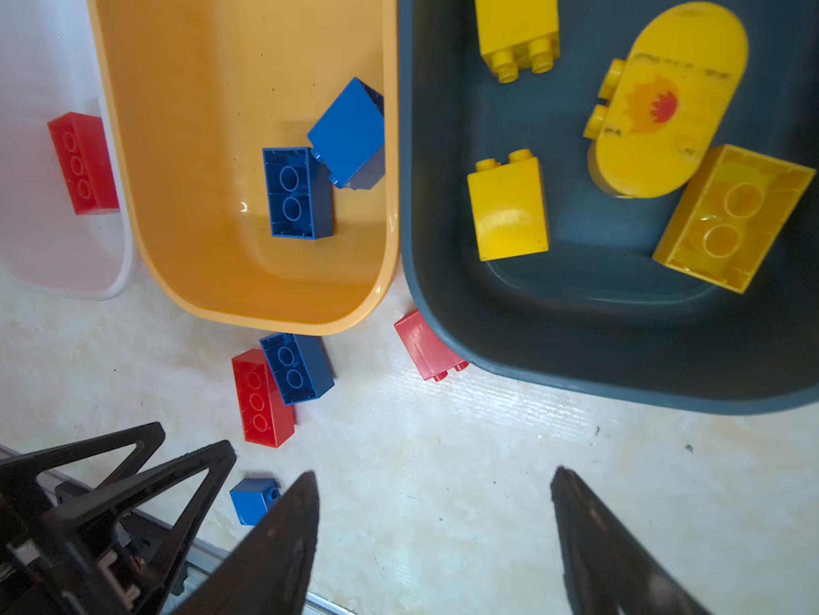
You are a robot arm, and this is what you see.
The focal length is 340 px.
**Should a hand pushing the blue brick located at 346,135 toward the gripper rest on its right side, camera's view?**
No.

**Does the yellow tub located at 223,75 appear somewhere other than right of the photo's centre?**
Yes.

